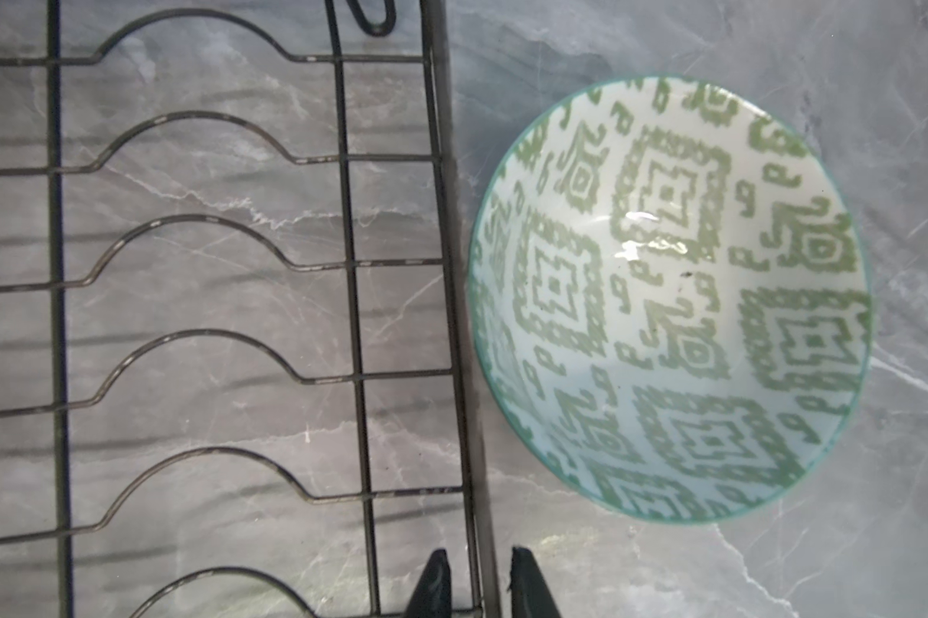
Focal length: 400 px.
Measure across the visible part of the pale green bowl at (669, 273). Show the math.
Physical span: about 11.8 cm
Edges: (578, 92), (759, 505)
Span in pixels = sqrt((759 - 578)^2 + (505 - 92)^2) = 451 px
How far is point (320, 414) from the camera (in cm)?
15.0
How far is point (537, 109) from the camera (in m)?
0.172
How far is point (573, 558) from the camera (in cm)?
15.6
